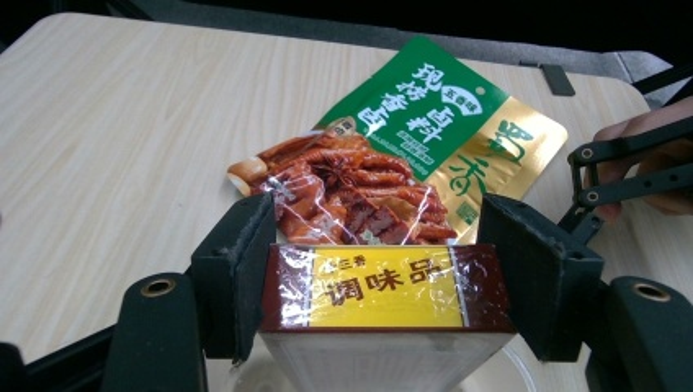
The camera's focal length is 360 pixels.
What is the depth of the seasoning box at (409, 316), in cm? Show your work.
Physical span ≈ 5.4 cm
Opposite edges: (263, 316), (507, 316)
Apparent span = 507 − 263 = 244 px
Distance from the camera = focal length × physical span / apparent span = 360 × 5.4 / 244 = 8.0 cm
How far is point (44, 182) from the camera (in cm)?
24.7
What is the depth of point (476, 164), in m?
0.275
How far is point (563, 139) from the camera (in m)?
0.303
